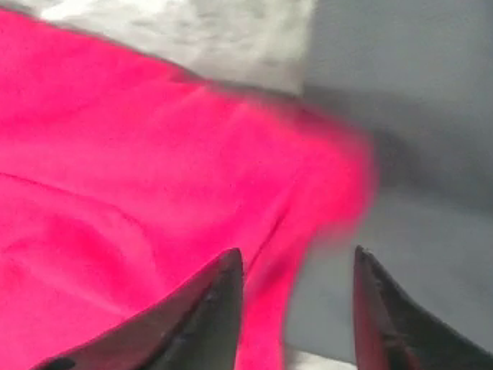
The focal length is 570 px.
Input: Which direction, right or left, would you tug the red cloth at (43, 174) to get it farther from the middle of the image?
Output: left
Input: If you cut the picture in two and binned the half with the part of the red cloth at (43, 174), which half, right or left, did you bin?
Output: left
